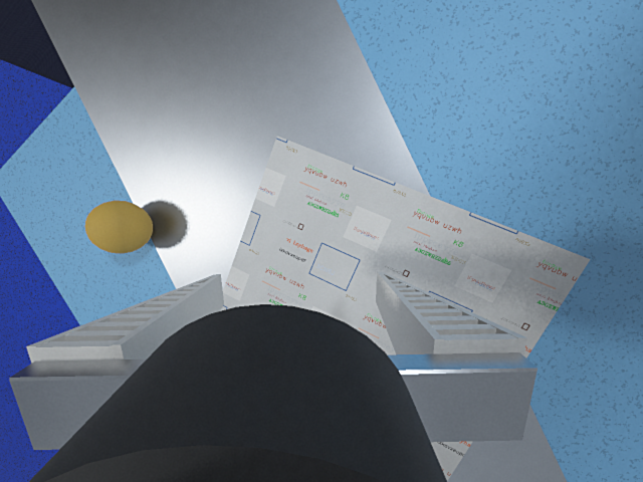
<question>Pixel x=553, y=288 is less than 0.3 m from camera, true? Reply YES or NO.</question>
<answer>YES</answer>
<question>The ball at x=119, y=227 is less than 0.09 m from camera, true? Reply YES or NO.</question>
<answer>NO</answer>
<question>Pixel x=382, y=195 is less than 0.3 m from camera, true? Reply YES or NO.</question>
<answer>YES</answer>
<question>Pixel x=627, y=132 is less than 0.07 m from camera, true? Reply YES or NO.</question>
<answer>NO</answer>
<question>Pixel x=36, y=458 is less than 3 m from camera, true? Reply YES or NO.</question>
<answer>YES</answer>
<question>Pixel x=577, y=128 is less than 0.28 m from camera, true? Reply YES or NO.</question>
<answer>YES</answer>
